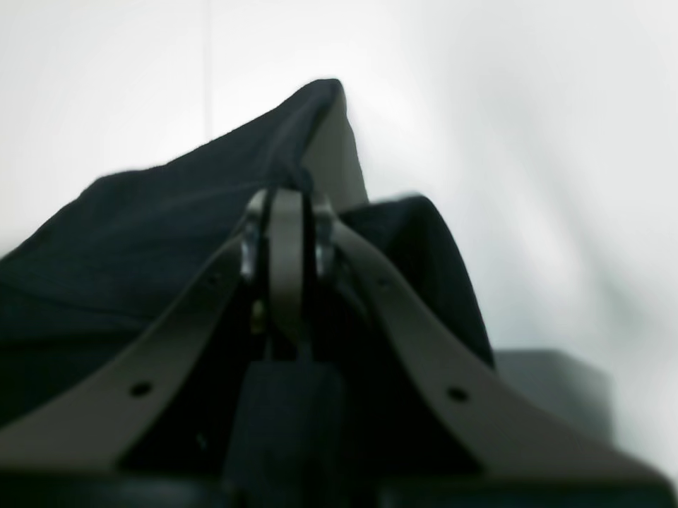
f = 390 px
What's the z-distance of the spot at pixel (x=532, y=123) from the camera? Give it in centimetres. The camera is 16.5 cm from the spot at pixel (x=532, y=123).
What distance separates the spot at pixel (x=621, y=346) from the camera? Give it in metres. 0.151 m, roughly.
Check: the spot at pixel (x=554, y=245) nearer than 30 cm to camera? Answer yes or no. yes
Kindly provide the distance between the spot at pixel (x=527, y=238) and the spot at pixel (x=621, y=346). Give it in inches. Straight line: 2.0 in.
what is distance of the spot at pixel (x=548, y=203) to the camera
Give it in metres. It's 0.161 m away.
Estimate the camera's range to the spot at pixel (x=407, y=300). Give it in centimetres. It's 8.0 cm away.
